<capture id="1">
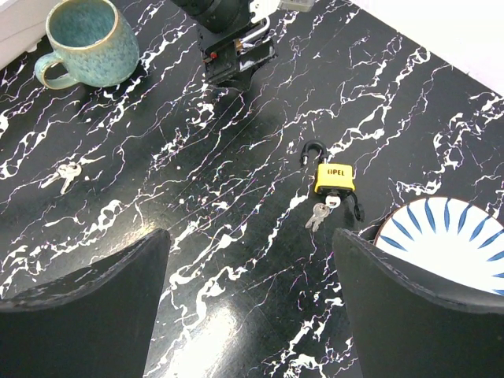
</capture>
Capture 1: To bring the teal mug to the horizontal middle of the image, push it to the right.
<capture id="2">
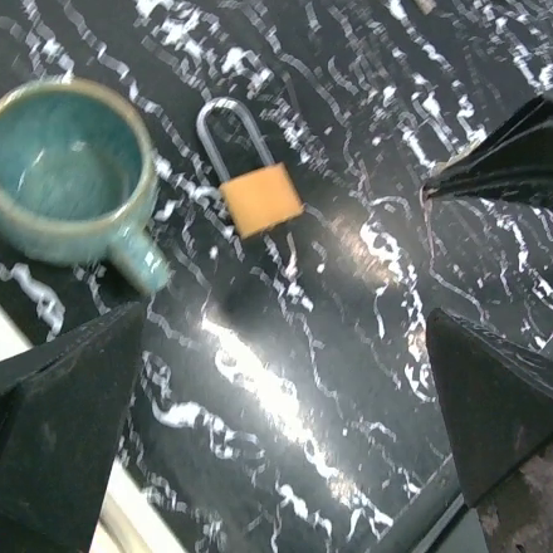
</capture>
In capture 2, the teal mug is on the left.
